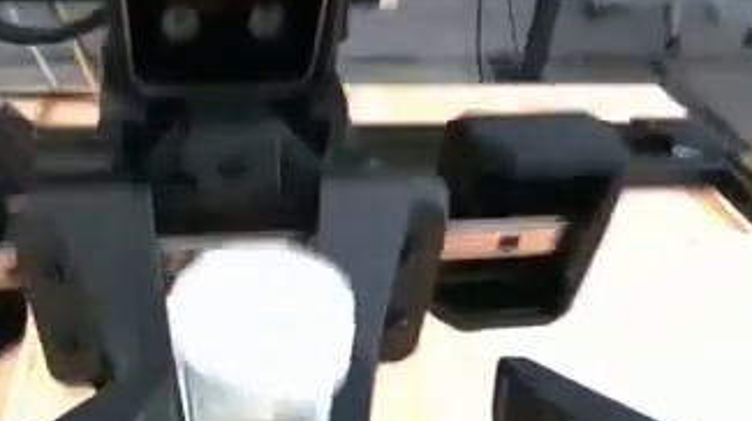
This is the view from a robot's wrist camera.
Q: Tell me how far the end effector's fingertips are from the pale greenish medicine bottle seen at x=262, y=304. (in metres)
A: 0.018
